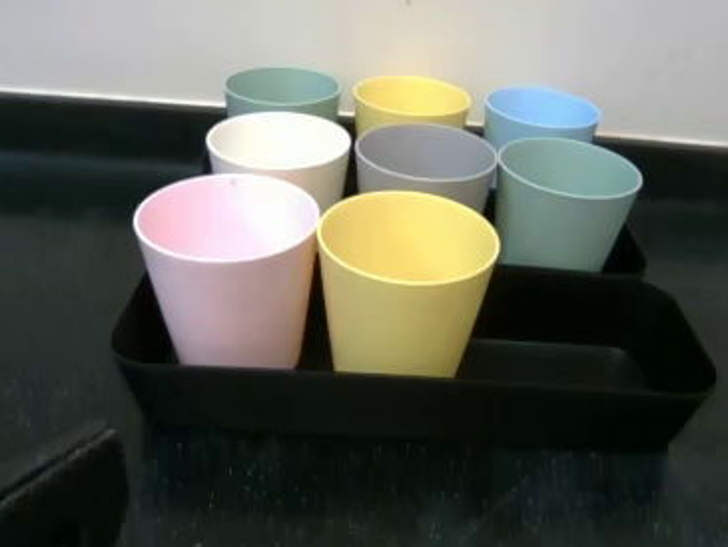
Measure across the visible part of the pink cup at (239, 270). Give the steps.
Real span ≈ 6.6 cm
Opposite edges: (146, 267), (312, 273)
Span in the image = sqrt((312 - 146)^2 + (273 - 267)^2) = 166 px
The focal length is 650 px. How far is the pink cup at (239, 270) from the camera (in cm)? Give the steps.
Depth = focal length * real span / span in the image = 650 * 6.6 / 166 = 25.8 cm
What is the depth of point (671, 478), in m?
0.283
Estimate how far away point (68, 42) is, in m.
0.461
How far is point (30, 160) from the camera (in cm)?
48.5
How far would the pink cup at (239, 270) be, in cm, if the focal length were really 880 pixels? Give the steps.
Depth = focal length * real span / span in the image = 880 * 6.6 / 166 = 35.0 cm
